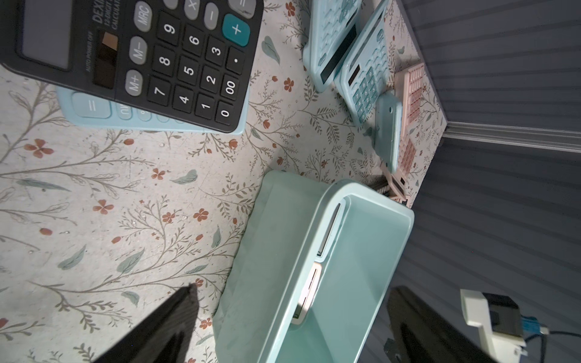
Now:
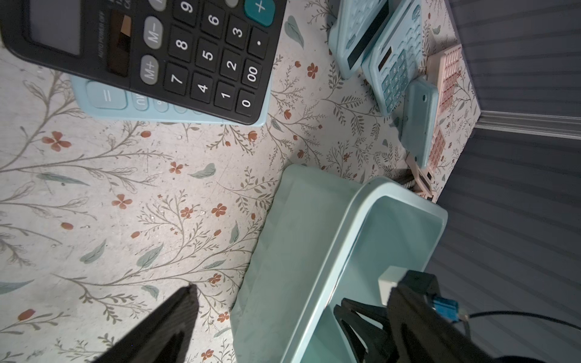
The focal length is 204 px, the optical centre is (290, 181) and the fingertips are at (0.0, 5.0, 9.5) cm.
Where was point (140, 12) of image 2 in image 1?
[127, 33]
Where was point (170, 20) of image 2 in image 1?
[154, 39]
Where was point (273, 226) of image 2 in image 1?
[254, 230]
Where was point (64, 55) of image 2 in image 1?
[53, 69]
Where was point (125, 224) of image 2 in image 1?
[106, 229]
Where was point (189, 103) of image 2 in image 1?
[171, 113]
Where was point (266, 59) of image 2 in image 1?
[243, 74]
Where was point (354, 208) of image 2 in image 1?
[323, 206]
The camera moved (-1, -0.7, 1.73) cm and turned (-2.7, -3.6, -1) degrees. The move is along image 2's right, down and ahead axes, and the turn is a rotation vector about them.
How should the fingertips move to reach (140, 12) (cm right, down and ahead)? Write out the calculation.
Same point in image 1: (127, 33)
Lens distortion: small
Without the rotation = (127, 33) rotated by (2.7, 3.6, 1) degrees = (144, 23)
Shift in y = 23 - 12 = 11 px
Pixels from centre = 23 - 181 = -158 px
Depth = (focal length × move down - pixels from centre × move ahead) / shift = (204 × (-0.7) - (-158) × 1.73) / 11 = (-142.8 - (-273.34)) / 11 = 130.54 / 11 = 11.9 cm
Right of the camera ≈ -8.7 cm
Down from the camera ≈ -9.2 cm
Offset = (right, down, depth) - fingertips = (-8.7, -9.2, 11.9) - (0.0, 5.0, 9.5) = (-8.7, -14.2, 2.4) cm
Is that point where the fingertips would close? no
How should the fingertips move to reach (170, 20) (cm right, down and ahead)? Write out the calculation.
Same point in image 1: (154, 39)
Lens distortion: small
Without the rotation = (154, 39) rotated by (2.7, 3.6, 1) degrees = (170, 28)
Shift in y = 28 - 20 = 8 px, too small to triangulate
Depth ≈ 13.3 cm
Right of the camera ≈ -7.8 cm
Down from the camera ≈ -9.9 cm
Offset = (right, down, depth) - fingertips = (-7.8, -9.9, 13.3) - (0.0, 5.0, 9.5) = (-7.8, -14.9, 3.8) cm
Is that point where the fingertips would close? no
